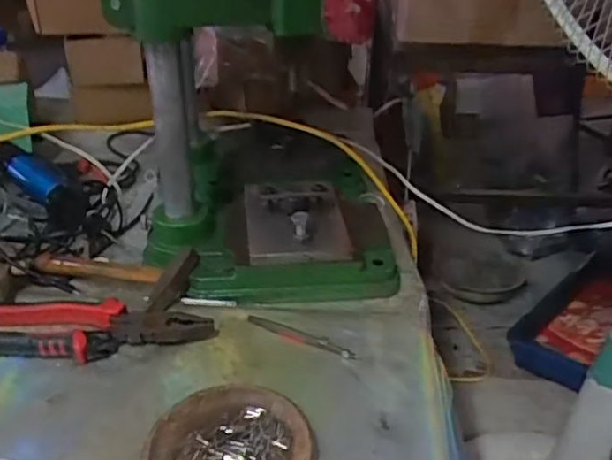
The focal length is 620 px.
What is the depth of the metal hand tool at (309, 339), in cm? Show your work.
Edges: (247, 318), (356, 354)
Actual span across the line of sight ≈ 10.0 cm
Apparent span = √((356 − 247)² + (354 − 318)²) = 115 px
Distance = focal length × actual span / apparent span = 620 × 10.0 / 115 = 53.9 cm
